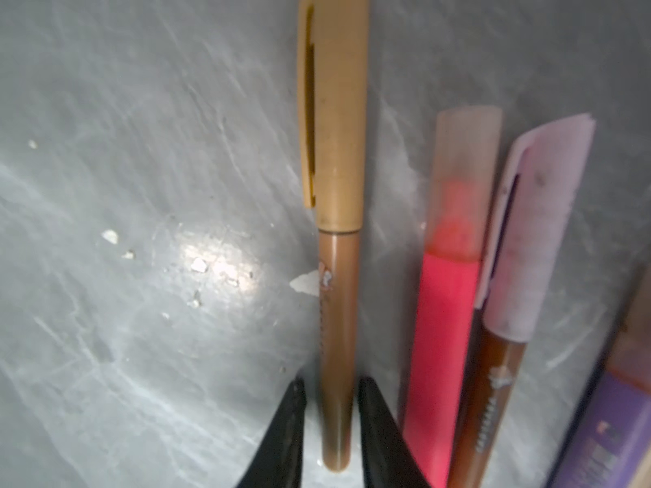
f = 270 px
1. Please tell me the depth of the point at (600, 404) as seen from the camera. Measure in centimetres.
9.0 centimetres
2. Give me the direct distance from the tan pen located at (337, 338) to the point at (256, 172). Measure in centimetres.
5.1 centimetres
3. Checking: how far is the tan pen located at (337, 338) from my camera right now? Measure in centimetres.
8.1 centimetres
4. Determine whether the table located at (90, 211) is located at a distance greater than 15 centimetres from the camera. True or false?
false
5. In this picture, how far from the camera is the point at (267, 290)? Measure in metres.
0.089 metres
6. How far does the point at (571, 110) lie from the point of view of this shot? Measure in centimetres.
7.5 centimetres
